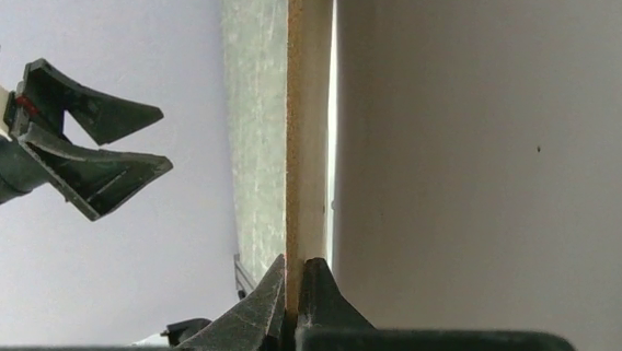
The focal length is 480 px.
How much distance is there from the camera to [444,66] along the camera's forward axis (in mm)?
263

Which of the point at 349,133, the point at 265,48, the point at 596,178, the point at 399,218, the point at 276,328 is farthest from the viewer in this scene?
the point at 265,48

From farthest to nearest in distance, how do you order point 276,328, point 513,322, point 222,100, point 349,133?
point 222,100 → point 349,133 → point 513,322 → point 276,328

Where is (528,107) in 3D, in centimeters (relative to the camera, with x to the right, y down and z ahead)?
(9.6, -3.0, 20.8)

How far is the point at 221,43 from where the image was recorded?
85.3cm

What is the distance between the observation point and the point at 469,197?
0.822ft

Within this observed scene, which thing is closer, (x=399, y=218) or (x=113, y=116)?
(x=399, y=218)

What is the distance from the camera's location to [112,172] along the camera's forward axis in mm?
423

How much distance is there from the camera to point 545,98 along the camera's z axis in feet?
0.651

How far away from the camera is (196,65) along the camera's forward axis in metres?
0.869

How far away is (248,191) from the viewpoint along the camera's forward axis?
780mm

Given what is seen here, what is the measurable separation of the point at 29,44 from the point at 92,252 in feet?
1.166

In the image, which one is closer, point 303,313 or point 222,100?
point 303,313

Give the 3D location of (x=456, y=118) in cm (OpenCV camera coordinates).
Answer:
(7.8, -3.0, 25.7)

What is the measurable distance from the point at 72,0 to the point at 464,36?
2.450 ft

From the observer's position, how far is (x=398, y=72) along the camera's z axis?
0.309 metres

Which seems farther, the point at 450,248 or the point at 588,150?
the point at 450,248

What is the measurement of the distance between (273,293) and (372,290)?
10.98 inches

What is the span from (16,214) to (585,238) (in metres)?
0.853

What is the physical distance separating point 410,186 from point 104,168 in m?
0.270

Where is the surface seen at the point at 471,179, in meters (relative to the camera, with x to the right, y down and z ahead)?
(0.085, 0.002, 0.248)

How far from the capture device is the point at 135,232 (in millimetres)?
862

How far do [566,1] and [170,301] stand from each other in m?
0.858
